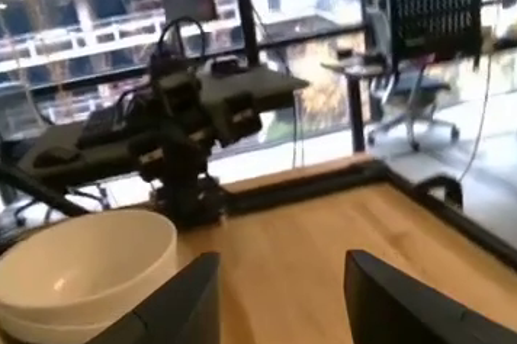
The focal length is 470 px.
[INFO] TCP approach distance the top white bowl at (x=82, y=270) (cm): 28.3
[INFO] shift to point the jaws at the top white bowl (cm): left 16.0; down 16.6
